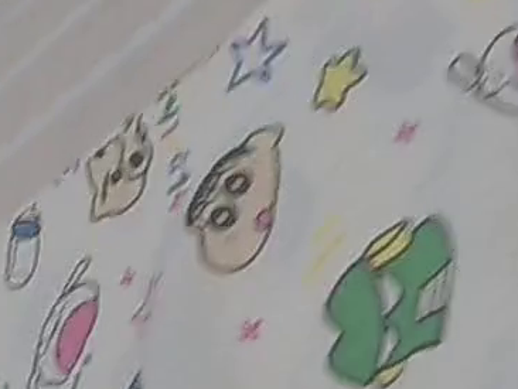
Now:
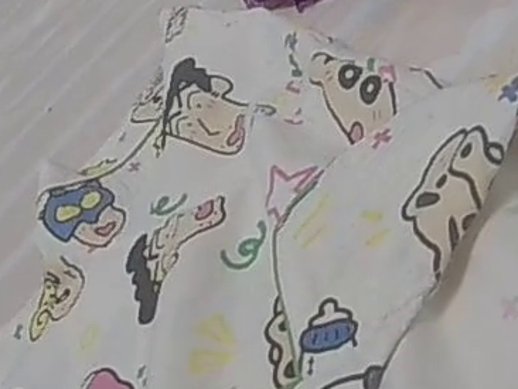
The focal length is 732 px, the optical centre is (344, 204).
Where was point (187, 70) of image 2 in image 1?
out of view
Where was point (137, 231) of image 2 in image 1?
out of view
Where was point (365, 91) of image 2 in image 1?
out of view
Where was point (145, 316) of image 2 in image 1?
out of view
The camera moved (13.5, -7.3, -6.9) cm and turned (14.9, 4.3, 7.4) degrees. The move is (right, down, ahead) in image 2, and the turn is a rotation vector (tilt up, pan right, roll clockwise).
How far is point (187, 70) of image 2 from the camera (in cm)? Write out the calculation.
In image 1: out of view, so can't triangulate
Estimated depth ≈ 33.7 cm
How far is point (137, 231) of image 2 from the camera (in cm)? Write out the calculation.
In image 1: out of view, so can't triangulate
Estimated depth ≈ 32.3 cm
